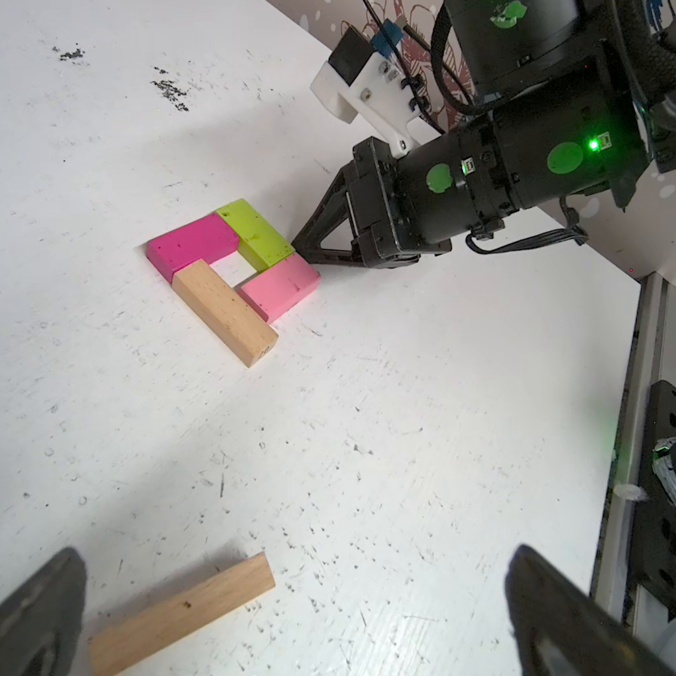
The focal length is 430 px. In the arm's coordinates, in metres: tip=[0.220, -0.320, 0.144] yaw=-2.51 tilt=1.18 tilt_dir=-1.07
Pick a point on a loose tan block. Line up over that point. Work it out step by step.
Loose tan block: pixel (180, 617)
Going straight down, the gripper lands at: (209, 625)
Gap right in the picture: about -0.012 m
Gap up in the picture: about 0.002 m
Picture right, in the arm's axes = (cos(yaw), sin(yaw)) = (cos(-2.51), sin(-2.51)) = (-0.807, -0.590)
Picture up, in the arm's axes = (-sin(yaw), cos(yaw)) = (0.590, -0.807)
Move = gap right * picture right + gap up * picture up = -0.012 * (-0.807, -0.590) + 0.002 * (0.590, -0.807) = (0.011, 0.005) m
Target = tip + move = (0.220, -0.320) + (0.011, 0.005) = (0.231, -0.315) m
Length of the move = sqrt(0.011^2 + 0.005^2) = 0.012 m
Lined up to begin with (within 0.02 m)? 0.012 < 0.02, so yes
